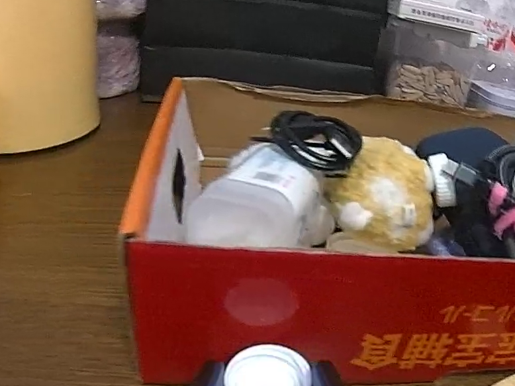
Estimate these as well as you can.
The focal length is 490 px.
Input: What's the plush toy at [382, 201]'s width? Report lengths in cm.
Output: About 5.6 centimeters across.
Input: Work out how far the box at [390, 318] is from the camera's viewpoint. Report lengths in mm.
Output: Close to 180 millimeters.
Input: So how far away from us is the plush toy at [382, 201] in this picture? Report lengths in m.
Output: Estimated at 0.241 meters.
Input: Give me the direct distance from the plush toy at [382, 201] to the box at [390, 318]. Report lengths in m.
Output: Around 0.080 meters.
